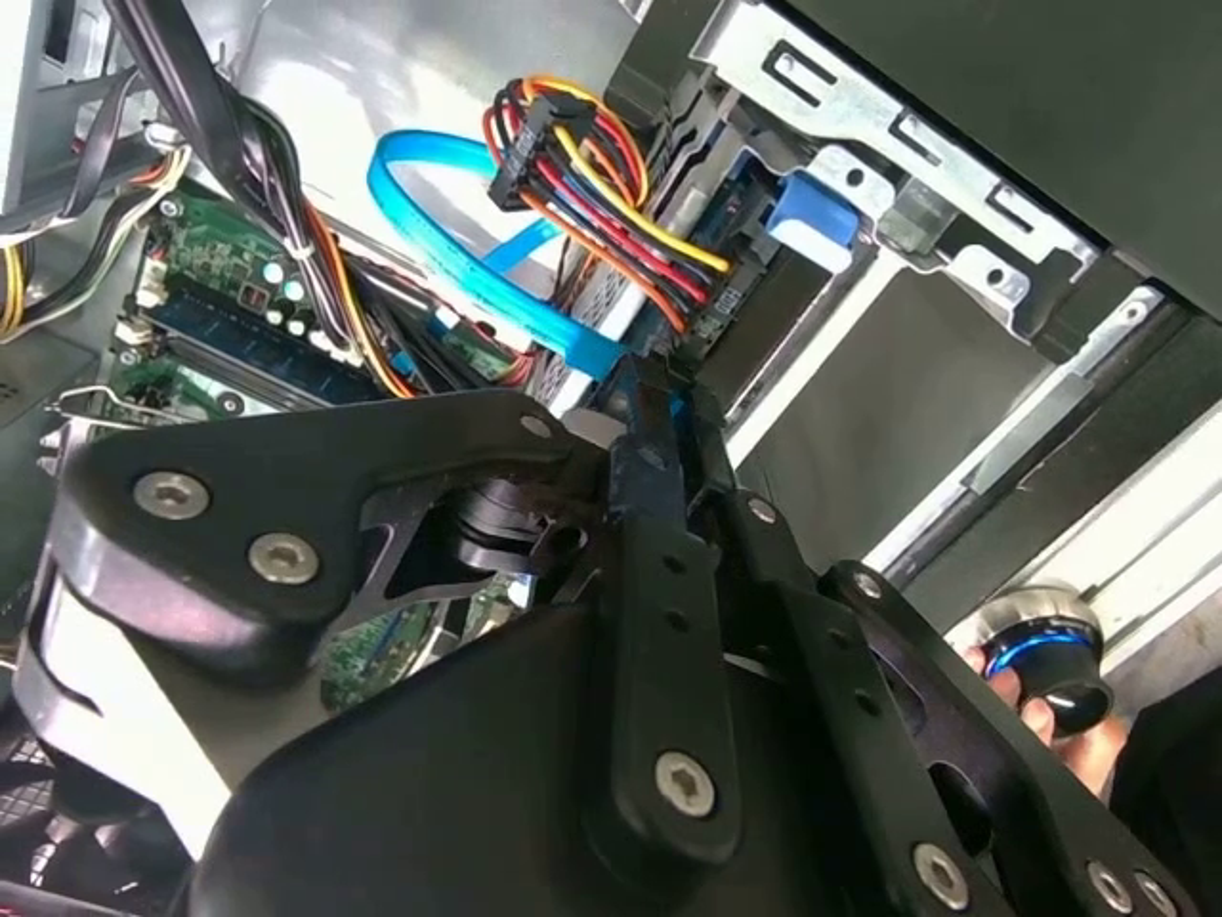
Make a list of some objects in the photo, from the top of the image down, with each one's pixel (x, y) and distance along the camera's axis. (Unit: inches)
1. metal drive bracket: [753, 48]; 4.7 in
2. multicolored power cable: [596, 191]; 5.8 in
3. blue plastic latch: [808, 218]; 5.5 in
4. green circuit board: [205, 239]; 11.5 in
5. metal drive bracket: [999, 285]; 5.9 in
6. green circuit board: [491, 362]; 12.6 in
7. green circuit board: [159, 383]; 12.7 in
8. green circuit board: [365, 660]; 15.9 in

